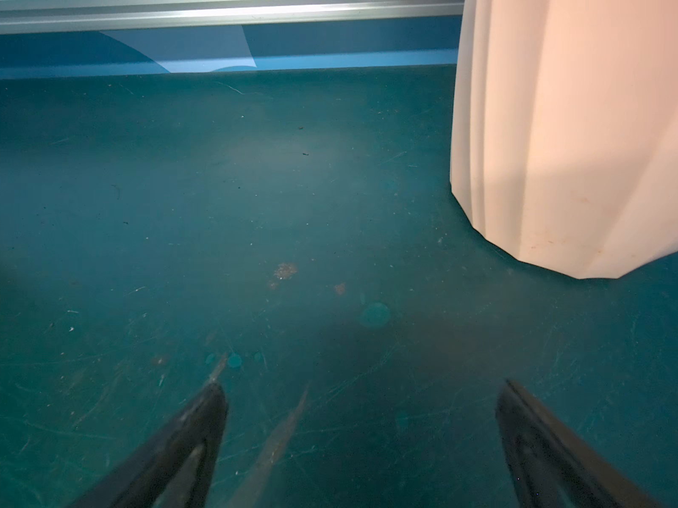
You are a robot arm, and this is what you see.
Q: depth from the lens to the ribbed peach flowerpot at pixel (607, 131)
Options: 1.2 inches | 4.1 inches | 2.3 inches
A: 4.1 inches
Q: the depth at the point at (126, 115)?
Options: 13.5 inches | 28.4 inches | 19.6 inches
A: 13.5 inches
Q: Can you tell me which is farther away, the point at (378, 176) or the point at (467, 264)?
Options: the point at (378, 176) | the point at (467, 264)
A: the point at (378, 176)
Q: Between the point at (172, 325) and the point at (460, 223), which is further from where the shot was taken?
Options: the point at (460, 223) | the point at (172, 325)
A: the point at (460, 223)
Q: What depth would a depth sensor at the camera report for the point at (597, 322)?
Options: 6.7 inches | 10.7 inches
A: 6.7 inches
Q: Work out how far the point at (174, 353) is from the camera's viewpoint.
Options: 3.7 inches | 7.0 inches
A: 7.0 inches
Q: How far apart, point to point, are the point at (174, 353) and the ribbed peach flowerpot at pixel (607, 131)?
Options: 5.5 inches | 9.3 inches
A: 9.3 inches
